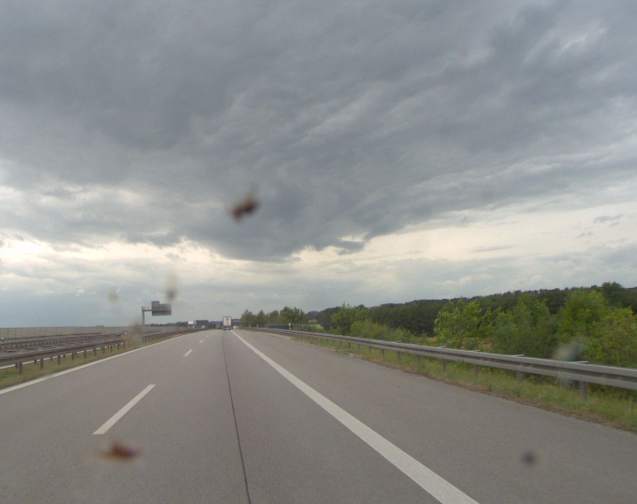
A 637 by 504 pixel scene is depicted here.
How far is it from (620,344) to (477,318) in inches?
479

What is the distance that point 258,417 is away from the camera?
8022 mm

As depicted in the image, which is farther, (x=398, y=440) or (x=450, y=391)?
(x=450, y=391)

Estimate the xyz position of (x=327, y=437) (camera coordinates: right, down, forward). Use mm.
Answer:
(81, 2402, 6726)

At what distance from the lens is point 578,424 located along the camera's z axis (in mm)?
7949

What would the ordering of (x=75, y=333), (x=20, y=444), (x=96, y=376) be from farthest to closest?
(x=75, y=333)
(x=96, y=376)
(x=20, y=444)

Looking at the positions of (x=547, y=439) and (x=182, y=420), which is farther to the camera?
(x=182, y=420)

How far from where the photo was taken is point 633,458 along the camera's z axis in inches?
240

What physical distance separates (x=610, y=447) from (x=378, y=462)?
9.08 ft

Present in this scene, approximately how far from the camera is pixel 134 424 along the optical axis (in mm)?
7314

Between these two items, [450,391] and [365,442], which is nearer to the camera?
[365,442]

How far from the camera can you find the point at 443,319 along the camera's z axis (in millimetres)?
26781

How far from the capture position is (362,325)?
136 ft

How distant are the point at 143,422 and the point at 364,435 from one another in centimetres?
333

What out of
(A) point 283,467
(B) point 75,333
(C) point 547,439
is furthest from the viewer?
(B) point 75,333

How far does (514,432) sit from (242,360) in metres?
14.7

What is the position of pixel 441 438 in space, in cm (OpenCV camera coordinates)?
(153, 238, 689)

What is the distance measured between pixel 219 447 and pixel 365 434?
2.07m

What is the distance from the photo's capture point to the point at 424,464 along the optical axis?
5.61 meters

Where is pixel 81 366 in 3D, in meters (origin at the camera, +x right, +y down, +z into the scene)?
(-8.95, 4.19, 17.91)

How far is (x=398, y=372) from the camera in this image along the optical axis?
15493 mm

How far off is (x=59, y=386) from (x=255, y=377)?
532 cm

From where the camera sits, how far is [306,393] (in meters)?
10.9
